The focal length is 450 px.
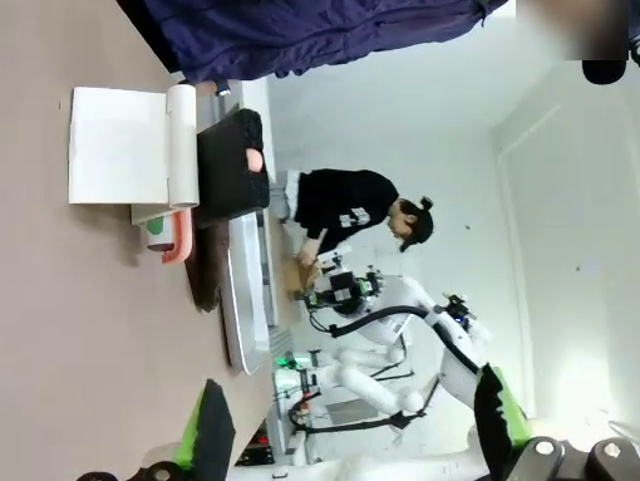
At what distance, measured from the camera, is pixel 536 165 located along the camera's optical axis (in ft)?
11.038

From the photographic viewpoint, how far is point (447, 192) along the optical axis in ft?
13.986

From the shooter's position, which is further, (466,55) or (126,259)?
(466,55)

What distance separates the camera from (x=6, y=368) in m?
0.221

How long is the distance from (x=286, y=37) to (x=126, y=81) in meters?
0.334

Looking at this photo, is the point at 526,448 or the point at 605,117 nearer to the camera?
the point at 526,448

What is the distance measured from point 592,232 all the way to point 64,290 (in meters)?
3.035

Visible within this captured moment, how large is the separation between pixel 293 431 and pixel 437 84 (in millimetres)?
2824

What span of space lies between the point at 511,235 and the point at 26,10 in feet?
14.101

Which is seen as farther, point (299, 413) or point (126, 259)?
point (299, 413)

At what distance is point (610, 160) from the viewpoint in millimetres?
2321

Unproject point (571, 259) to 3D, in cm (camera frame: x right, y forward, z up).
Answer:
(181.5, 293.1, -11.5)

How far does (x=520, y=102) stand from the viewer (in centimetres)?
350.4

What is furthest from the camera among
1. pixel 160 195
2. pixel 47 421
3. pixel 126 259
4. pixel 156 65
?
pixel 156 65

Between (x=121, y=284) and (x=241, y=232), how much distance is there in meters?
0.585

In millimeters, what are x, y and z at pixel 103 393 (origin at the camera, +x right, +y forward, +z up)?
(-180, 331, -124)

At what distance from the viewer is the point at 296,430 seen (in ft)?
7.794

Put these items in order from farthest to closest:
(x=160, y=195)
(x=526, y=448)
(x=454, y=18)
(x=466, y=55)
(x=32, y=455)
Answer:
(x=466, y=55)
(x=454, y=18)
(x=160, y=195)
(x=32, y=455)
(x=526, y=448)

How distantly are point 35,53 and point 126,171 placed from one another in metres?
0.127

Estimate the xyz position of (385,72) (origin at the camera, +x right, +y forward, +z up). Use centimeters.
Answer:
(50.9, 337.7, 132.6)

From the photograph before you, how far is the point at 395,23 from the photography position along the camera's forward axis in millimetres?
710

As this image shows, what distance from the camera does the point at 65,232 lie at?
0.316 m

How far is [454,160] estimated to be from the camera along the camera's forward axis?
14.089 ft
